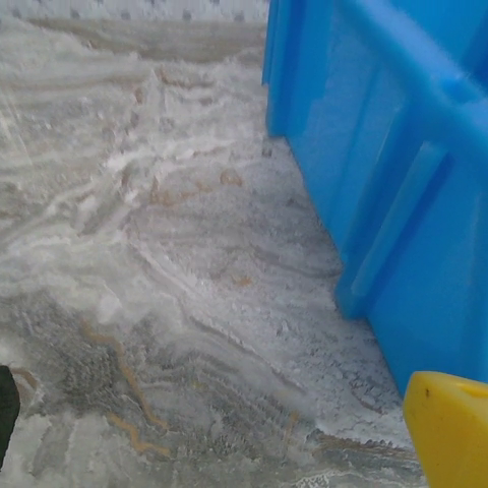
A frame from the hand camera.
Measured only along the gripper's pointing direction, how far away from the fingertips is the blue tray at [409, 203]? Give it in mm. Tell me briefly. About 56 mm.
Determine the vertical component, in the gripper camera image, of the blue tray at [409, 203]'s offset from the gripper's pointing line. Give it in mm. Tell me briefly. A correction of 27 mm up.
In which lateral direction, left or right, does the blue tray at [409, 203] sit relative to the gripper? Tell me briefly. Easy: right.
